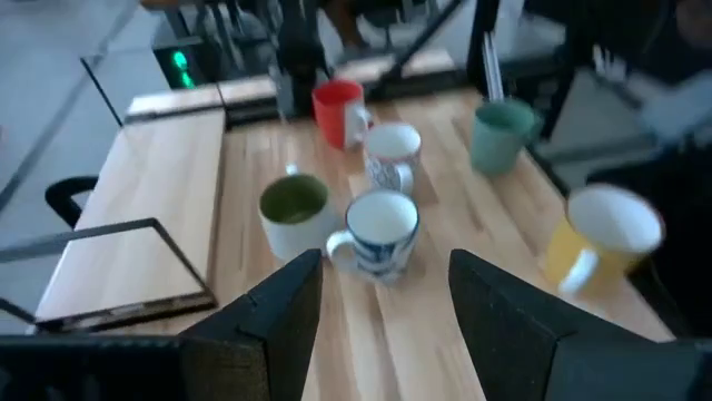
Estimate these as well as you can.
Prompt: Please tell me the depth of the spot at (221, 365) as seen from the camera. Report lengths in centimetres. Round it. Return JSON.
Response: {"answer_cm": 4}

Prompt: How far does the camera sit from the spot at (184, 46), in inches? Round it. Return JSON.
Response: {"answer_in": 66}

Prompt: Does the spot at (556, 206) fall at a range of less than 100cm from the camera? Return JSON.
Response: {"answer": true}

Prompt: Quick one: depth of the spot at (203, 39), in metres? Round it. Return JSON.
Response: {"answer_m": 1.91}

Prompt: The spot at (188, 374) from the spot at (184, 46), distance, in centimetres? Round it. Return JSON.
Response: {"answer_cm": 196}

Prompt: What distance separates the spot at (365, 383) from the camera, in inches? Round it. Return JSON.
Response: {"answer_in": 15}

